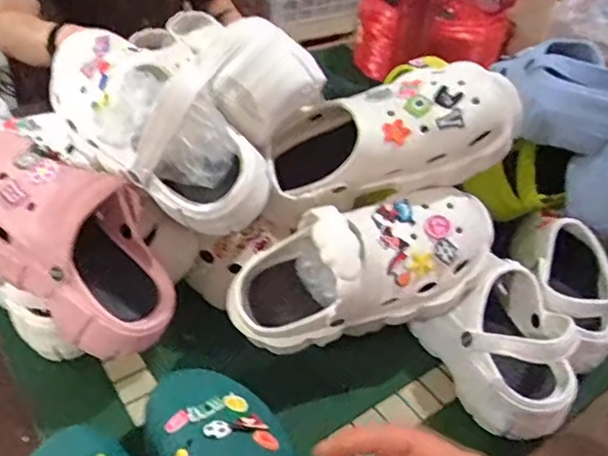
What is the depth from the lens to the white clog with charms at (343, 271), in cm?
54.7
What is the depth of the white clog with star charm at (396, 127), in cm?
55.9
